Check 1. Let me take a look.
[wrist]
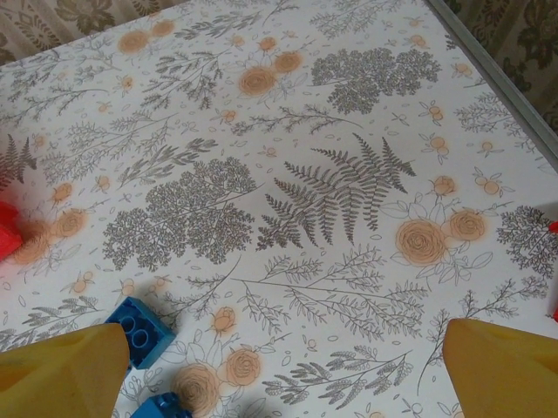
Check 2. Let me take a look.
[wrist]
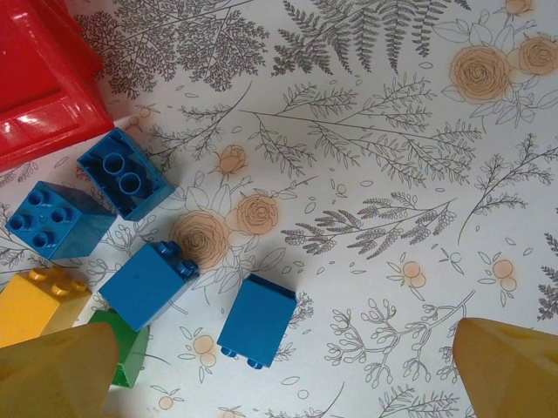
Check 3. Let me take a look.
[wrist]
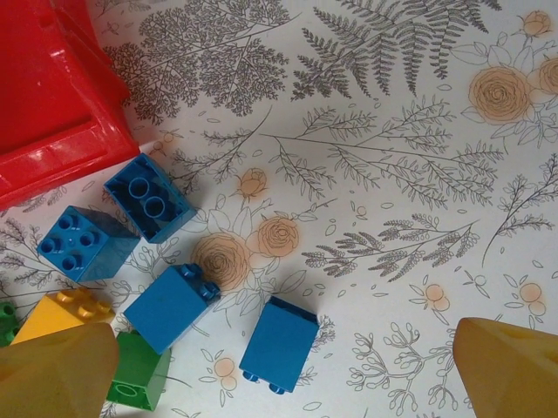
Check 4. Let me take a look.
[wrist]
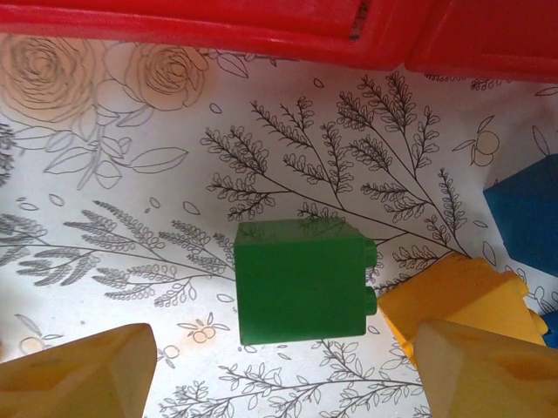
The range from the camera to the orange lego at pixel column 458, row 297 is 0.11 m.
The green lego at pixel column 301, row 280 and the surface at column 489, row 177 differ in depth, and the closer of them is the green lego at pixel column 301, row 280.
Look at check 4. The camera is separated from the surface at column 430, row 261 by 0.14 m.
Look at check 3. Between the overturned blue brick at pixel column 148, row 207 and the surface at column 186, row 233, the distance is 0.03 m.
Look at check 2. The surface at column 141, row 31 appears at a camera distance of 0.23 m.
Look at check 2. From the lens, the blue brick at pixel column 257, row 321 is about 0.18 m away.
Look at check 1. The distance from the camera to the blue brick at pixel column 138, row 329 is 0.26 m.
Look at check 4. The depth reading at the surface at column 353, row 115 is 0.12 m.
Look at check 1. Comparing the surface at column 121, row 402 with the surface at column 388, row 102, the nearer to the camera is the surface at column 121, row 402.
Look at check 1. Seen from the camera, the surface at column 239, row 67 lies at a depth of 0.38 m.
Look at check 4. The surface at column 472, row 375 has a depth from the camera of 0.07 m.
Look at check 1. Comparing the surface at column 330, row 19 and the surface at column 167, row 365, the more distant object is the surface at column 330, row 19.
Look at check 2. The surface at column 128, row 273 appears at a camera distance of 0.19 m.
